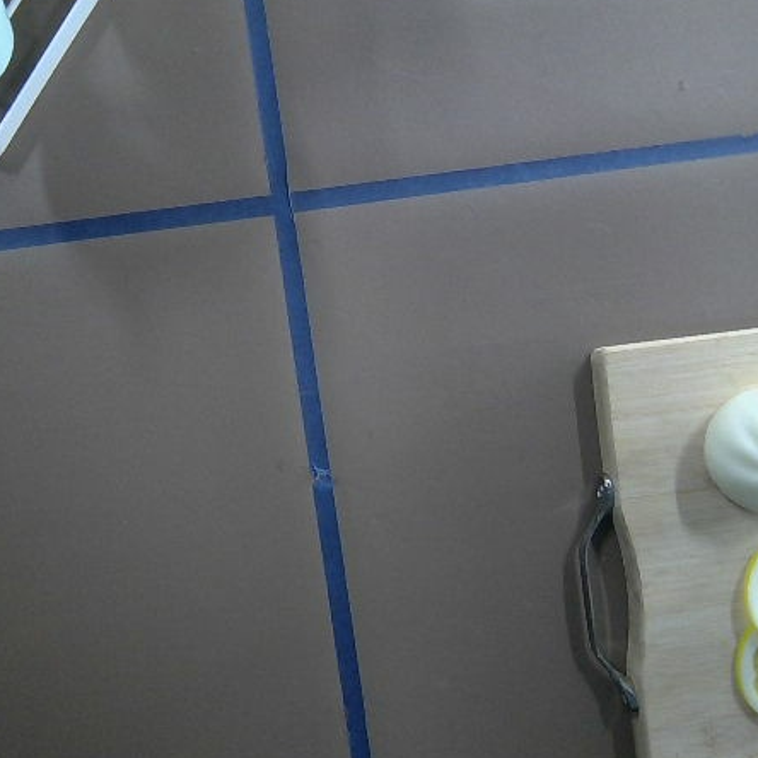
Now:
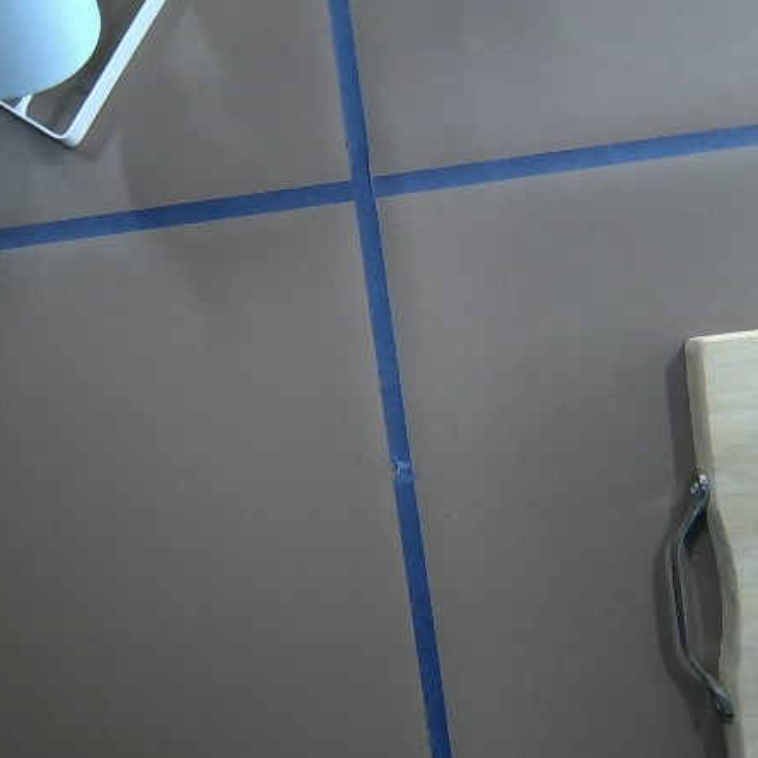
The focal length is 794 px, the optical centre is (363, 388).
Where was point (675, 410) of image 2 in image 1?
[582, 417]
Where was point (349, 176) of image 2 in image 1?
[267, 191]
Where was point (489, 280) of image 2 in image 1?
[404, 293]
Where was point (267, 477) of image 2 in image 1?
[188, 485]
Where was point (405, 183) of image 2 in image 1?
[322, 198]
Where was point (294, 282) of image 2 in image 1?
[214, 294]
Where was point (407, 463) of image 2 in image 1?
[325, 470]
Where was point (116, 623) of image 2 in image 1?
[38, 632]
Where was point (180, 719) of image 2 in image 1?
[102, 726]
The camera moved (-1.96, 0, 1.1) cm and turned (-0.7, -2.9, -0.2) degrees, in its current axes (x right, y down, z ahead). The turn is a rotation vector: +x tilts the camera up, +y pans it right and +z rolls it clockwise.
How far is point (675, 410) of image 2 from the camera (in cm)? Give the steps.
Match in image 1: (582, 417)
Lens distortion: small
Corrected for the turn = (582, 417) rotated by (0.7, 2.9, 0.2) degrees = (626, 409)
Shift in x = 626 - 675 = -49 px
Pixels from centre = 626 - 363 = 263 px
Depth = (focal length · move right - pixels from centre · move ahead) / shift = (794 · (-1.96) - 263 · 1.1) / (-49) = (-1556.24 - 289.3) / (-49) = -1845.54 / (-49) = 37.7 cm
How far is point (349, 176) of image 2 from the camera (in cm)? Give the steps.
Match in image 1: (267, 191)
Lens distortion: small
Corrected for the turn = (267, 191) rotated by (0.7, 2.9, 0.2) degrees = (308, 181)
Shift in x = 308 - 349 = -41 px
Pixels from centre = 308 - 363 = -55 px
Depth = (focal length · move right - pixels from centre · move ahead) / shift = (794 · (-1.96) - (-55) · 1.1) / (-41) = (-1556.24 - (-60.5)) / (-41) = -1495.74 / (-41) = 36.5 cm
